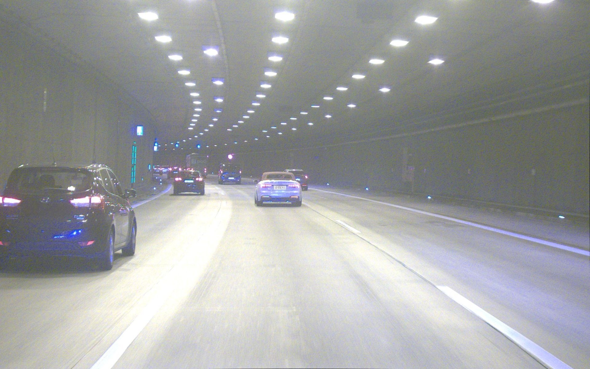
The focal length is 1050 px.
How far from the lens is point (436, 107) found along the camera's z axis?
5568cm

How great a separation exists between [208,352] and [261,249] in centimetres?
1088

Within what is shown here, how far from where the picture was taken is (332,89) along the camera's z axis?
46584 millimetres

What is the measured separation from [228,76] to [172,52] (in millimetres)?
9073

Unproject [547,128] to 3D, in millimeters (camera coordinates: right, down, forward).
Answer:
(8879, -1815, 36726)

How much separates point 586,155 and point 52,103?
16157mm

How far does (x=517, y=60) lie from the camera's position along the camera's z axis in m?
31.4

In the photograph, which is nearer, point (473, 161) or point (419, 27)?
point (419, 27)

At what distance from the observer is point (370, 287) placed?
1363 cm

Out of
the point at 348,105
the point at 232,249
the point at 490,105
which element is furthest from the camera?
the point at 348,105

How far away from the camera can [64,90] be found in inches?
1278

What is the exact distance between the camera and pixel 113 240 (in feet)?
49.1

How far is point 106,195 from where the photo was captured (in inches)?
548

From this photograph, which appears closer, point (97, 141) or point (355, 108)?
point (97, 141)

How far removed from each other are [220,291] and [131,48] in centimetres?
2133

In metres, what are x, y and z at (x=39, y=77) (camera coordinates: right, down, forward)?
(-6.89, -2.77, 28.58)

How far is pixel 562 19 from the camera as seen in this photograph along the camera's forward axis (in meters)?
23.3

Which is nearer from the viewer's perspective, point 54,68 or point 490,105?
point 54,68

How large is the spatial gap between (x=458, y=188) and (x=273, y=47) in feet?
72.2

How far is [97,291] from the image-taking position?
13.2m

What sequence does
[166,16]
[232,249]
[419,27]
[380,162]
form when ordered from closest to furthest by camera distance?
[232,249] → [166,16] → [419,27] → [380,162]

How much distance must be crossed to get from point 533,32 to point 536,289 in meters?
13.6

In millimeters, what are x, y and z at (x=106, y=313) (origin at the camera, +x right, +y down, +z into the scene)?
(-1981, 1403, 11180)
